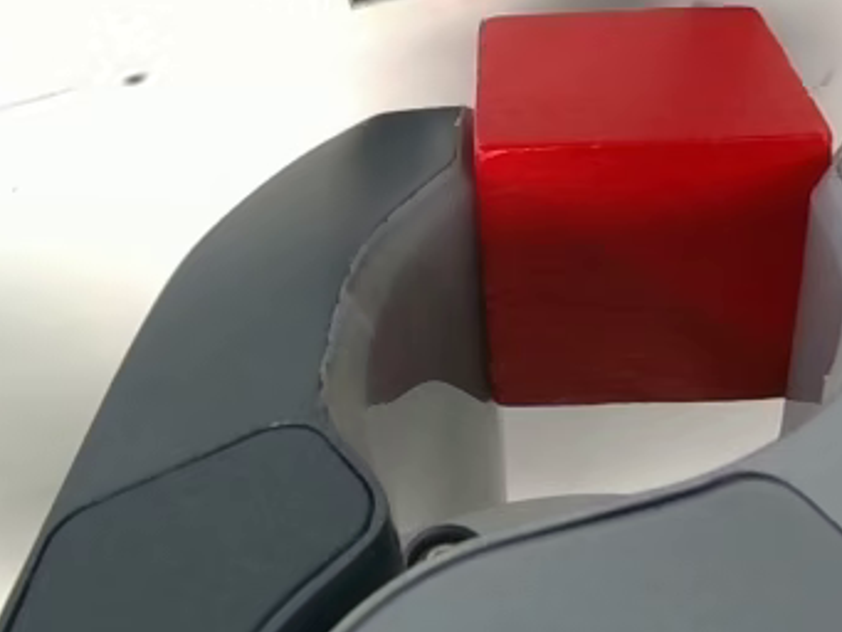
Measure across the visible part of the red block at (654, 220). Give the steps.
Physical size ≈ 5.4 cm
Edge pixels: (648, 10), (660, 397)
Apparent size = √((660 - 648)² + (397 - 10)²) = 387 px
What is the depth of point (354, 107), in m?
0.220
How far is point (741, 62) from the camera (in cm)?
12.1
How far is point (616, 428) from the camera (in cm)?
28.5
